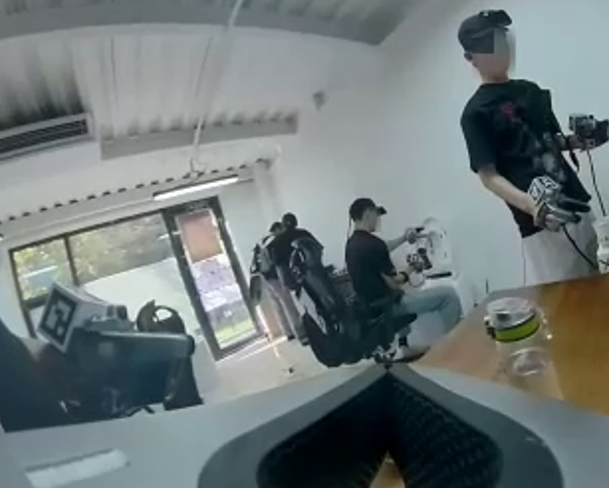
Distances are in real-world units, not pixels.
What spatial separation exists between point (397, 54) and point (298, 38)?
34.93 inches

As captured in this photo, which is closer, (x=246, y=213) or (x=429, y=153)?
(x=429, y=153)

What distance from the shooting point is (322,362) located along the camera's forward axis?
181.9 cm

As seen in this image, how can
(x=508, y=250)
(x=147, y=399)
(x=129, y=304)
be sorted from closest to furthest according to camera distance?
(x=147, y=399) < (x=508, y=250) < (x=129, y=304)

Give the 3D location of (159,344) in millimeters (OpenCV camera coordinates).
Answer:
(-158, 107, 320)

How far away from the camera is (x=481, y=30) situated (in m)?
0.80

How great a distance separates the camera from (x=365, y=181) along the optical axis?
3.08 m

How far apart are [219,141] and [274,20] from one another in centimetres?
184.2

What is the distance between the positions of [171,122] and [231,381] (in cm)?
311.2

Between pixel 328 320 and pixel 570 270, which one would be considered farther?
pixel 328 320

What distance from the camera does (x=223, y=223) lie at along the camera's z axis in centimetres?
527.7

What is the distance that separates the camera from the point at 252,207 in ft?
17.25

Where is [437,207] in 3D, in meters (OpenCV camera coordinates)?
(1.115, -0.308, 2.354)

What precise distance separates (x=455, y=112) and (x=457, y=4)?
85.1 centimetres

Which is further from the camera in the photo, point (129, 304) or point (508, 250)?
point (129, 304)

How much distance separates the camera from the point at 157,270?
4.82 metres

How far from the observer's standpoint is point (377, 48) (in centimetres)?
242.9

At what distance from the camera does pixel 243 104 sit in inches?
129.35

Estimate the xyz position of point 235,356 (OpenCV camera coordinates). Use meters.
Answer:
(-1.144, 1.774, 4.822)

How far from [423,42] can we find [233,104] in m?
2.12

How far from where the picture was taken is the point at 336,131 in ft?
10.87

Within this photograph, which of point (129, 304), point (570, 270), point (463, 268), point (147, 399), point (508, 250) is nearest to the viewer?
point (147, 399)

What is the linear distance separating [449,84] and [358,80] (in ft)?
3.69
